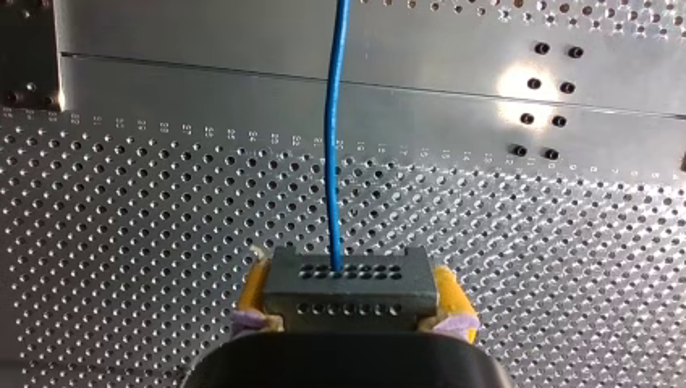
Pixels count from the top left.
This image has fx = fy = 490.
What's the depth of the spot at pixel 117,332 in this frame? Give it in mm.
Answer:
Around 508 mm
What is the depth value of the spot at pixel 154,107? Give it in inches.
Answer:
Around 17.2 in
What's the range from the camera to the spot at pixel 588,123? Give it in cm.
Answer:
Around 44.5 cm
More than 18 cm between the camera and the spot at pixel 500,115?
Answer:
Yes
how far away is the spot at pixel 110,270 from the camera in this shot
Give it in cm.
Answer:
Around 48.6 cm
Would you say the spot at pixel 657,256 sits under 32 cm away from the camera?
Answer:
No
